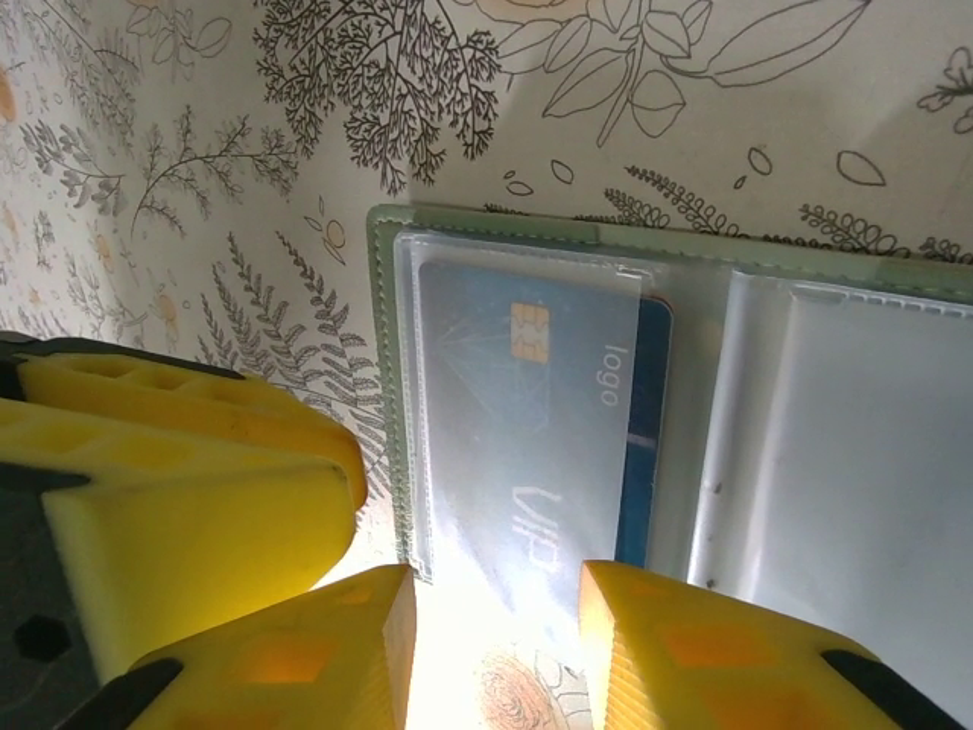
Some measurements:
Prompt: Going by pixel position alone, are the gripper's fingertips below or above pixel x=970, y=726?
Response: above

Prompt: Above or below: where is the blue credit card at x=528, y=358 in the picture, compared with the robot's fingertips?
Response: above

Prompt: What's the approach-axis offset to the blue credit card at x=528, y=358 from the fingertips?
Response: 3.6 centimeters

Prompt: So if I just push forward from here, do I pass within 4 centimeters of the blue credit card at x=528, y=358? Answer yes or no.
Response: yes

